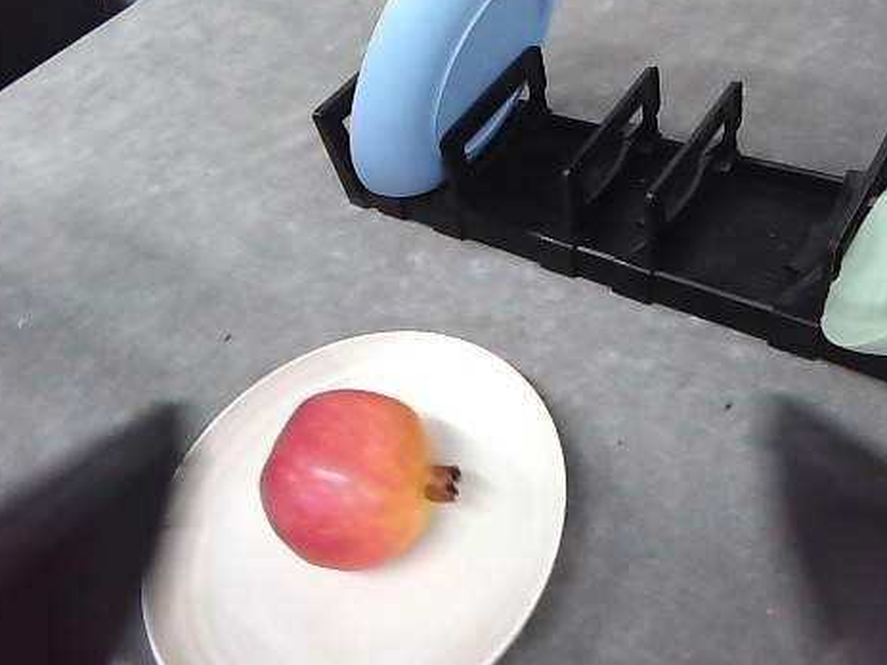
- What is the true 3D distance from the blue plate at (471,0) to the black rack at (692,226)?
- approx. 182 mm
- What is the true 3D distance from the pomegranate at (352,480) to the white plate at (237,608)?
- approx. 89 mm
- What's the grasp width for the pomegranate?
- approx. 78 mm
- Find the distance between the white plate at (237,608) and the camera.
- approx. 395 mm
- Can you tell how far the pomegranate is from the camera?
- approx. 371 mm
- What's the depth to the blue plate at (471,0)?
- approx. 456 mm
